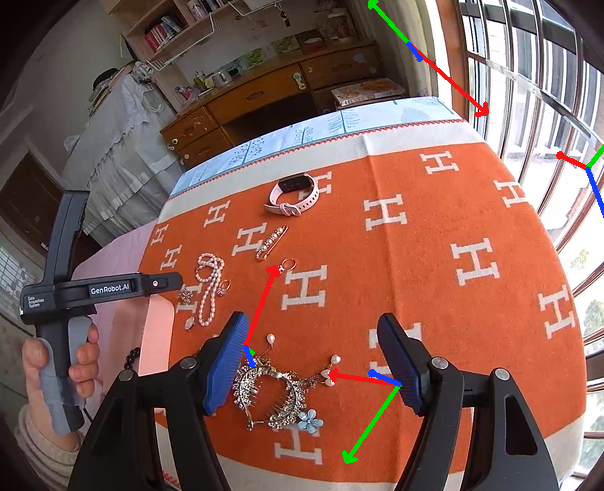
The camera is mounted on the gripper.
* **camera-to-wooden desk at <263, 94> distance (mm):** 857
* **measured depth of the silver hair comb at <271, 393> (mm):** 189
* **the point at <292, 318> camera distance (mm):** 222
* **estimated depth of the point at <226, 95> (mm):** 844
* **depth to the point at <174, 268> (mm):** 334
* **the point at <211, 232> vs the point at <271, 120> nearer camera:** point at <211, 232>
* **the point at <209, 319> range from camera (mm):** 255
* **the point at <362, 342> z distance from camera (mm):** 188
